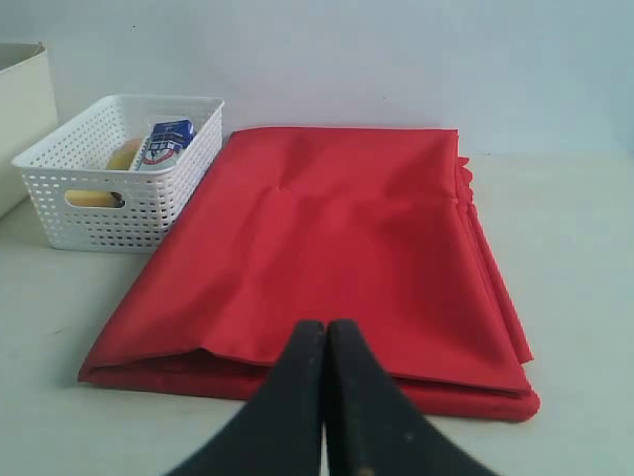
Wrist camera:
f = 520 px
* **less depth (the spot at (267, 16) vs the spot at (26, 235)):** spot at (26, 235)
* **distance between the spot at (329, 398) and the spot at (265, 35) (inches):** 22.3
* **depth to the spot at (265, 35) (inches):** 23.5
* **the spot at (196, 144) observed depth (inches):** 20.1
